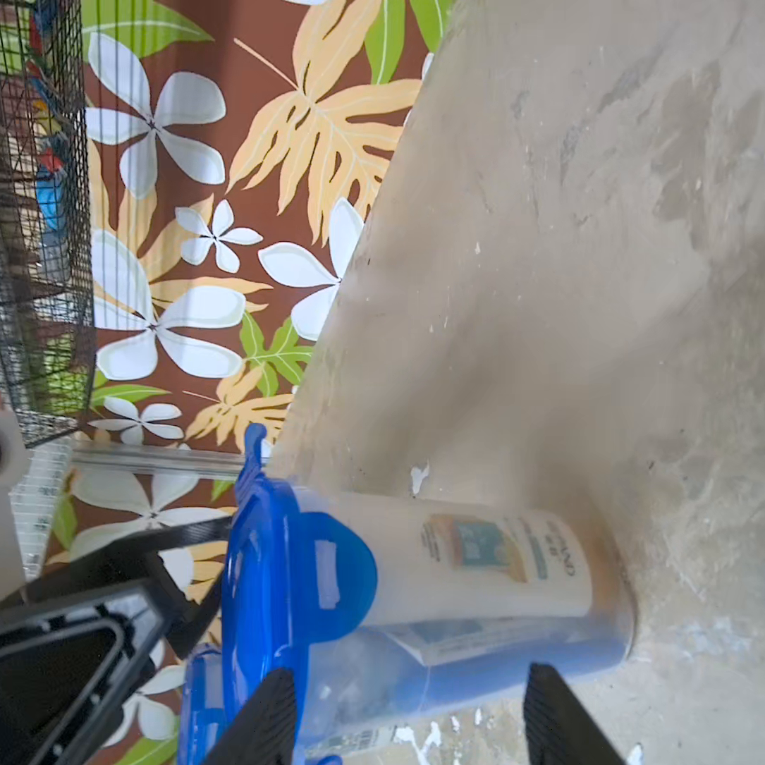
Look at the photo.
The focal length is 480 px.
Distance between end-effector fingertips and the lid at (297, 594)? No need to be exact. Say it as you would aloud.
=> four centimetres
